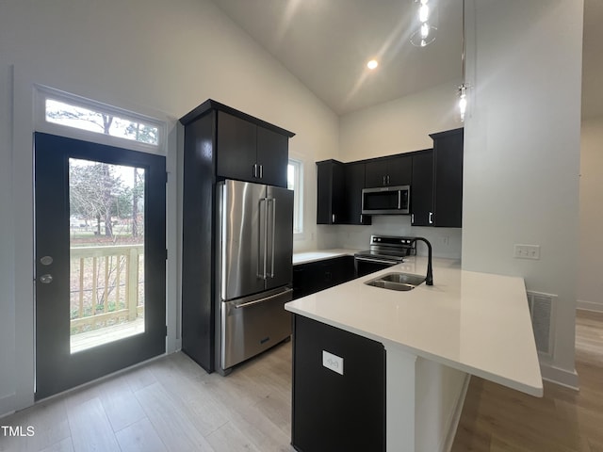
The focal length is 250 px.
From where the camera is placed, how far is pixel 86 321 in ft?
6.84

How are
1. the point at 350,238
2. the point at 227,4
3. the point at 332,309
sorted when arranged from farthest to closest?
the point at 350,238, the point at 227,4, the point at 332,309

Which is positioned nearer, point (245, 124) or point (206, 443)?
point (206, 443)

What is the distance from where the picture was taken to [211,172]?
2.24m

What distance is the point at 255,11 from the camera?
2.84 metres

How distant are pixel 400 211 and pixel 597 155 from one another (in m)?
3.22

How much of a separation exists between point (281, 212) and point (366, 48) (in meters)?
2.40

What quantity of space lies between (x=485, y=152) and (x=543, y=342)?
1.80 metres

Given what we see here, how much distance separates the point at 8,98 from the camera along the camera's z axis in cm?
171

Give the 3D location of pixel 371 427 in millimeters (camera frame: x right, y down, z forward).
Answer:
(320, 921, 1118)

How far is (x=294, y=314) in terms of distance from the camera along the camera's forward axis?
4.75ft

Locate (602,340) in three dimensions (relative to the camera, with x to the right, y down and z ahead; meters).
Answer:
(3.50, 1.33, 2.85)

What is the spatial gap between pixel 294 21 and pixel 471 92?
2.14 metres

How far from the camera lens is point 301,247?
412 cm

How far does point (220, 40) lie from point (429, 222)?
11.4 ft

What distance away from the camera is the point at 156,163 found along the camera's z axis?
243cm

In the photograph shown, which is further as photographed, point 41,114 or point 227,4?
point 227,4

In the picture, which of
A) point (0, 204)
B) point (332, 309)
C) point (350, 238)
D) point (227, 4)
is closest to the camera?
point (332, 309)

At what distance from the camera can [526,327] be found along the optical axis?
3.61 feet

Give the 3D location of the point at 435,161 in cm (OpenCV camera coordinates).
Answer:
(174, -84, 318)

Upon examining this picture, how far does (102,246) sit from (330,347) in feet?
7.01

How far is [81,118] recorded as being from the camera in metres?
2.02

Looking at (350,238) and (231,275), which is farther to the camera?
(350,238)
